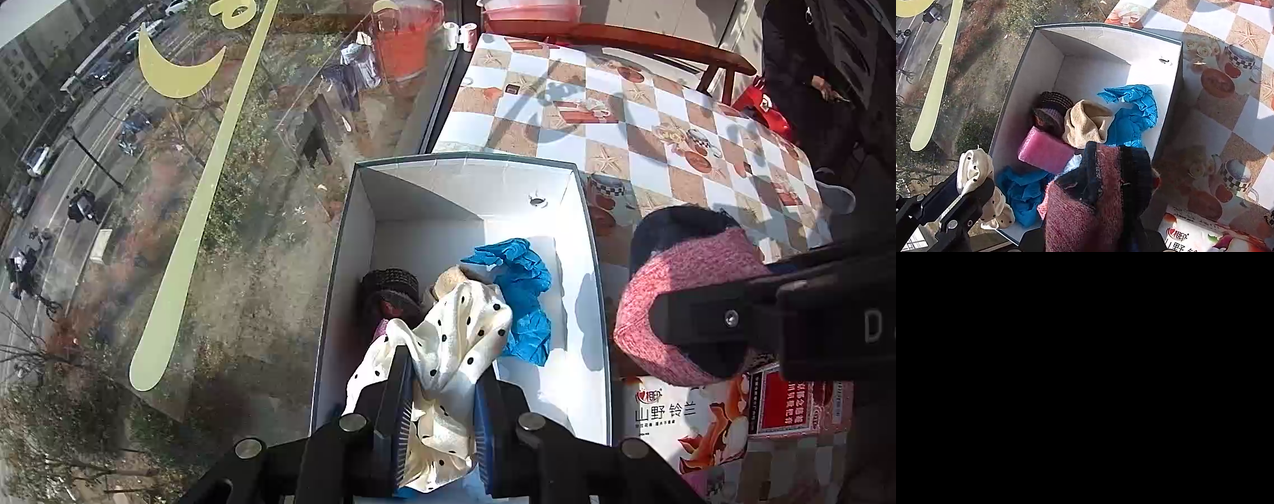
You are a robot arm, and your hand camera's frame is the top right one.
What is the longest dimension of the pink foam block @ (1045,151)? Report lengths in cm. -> 6.8
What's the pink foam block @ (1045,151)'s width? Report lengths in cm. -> 4.8
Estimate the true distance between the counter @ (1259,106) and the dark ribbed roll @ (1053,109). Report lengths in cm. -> 30.0
